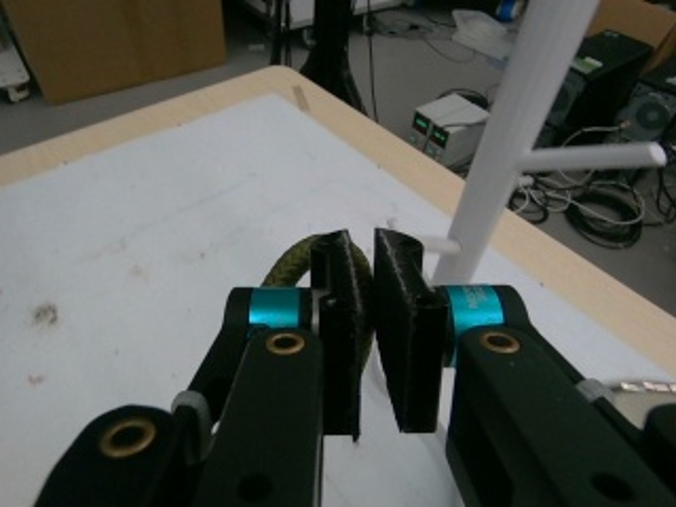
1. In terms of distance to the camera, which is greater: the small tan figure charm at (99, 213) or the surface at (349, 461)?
not visible
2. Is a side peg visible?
yes
